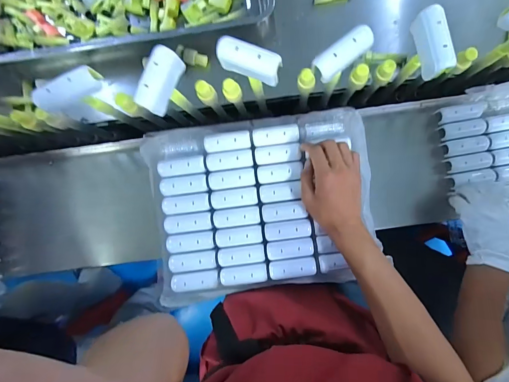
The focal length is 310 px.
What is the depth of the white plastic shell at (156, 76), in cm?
39.0
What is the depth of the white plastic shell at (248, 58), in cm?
38.4
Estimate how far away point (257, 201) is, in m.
0.50
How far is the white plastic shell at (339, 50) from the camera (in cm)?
37.8
